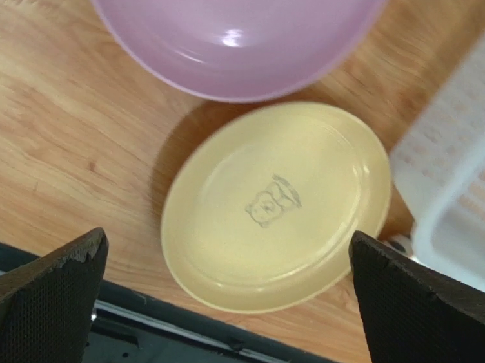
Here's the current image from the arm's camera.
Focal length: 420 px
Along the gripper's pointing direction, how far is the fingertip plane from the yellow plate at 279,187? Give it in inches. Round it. Approximately 6 in.
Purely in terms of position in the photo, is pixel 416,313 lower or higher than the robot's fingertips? Lower.
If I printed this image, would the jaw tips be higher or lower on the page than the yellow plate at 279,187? Lower.
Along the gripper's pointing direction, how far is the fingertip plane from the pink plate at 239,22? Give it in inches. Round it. Approximately 7 in.
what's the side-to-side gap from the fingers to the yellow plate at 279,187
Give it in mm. Right by 42 mm.
